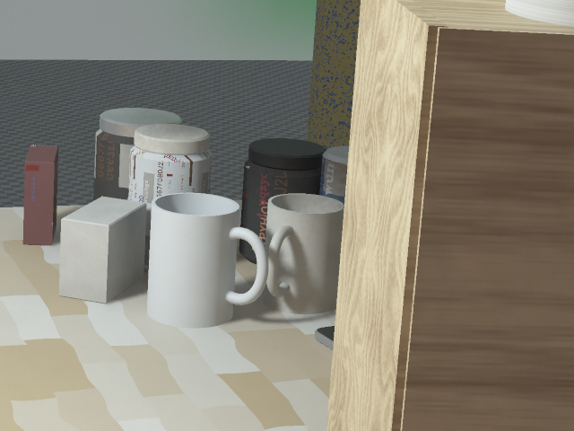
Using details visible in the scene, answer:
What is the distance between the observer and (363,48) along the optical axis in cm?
95.0

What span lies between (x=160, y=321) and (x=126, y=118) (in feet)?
0.906

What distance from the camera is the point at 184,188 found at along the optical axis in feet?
4.754

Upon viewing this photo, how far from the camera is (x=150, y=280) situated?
135.1 cm

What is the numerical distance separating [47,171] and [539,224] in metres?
0.807

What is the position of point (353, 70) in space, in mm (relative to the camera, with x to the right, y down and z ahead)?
(176, -381, 4087)

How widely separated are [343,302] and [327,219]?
1.258 feet

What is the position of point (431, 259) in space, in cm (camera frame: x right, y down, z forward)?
(7.4, 2.3, 79.9)

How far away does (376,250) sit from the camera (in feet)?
2.910

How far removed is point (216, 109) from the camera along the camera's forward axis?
5.225 metres

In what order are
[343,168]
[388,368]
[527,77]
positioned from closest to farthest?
1. [527,77]
2. [388,368]
3. [343,168]

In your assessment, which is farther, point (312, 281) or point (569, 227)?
point (312, 281)

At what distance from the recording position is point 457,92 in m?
0.776

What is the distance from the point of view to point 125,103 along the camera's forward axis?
205.67 inches

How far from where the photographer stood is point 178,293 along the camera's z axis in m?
1.330

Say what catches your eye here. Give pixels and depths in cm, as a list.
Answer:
- block (102, 249): 136.9 cm

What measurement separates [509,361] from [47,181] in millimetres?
793

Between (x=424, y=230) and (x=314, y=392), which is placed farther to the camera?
(x=314, y=392)
